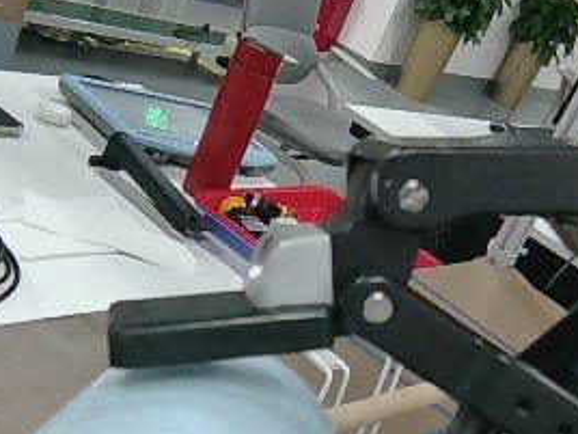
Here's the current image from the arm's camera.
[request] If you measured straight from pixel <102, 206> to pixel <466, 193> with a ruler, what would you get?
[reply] It's about 43.2 inches.
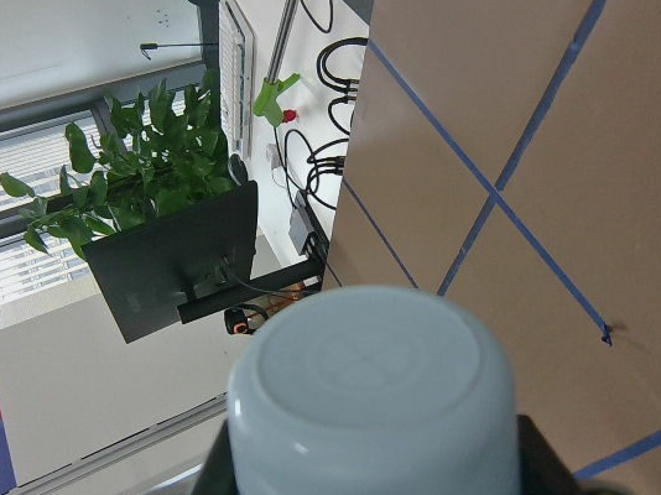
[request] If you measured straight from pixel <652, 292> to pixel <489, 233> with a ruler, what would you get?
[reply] It's about 6.9 inches.
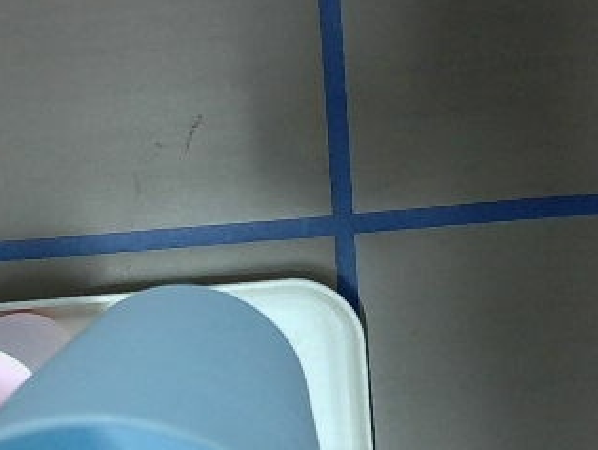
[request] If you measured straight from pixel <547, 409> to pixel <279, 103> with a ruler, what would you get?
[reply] It's about 8.1 inches.
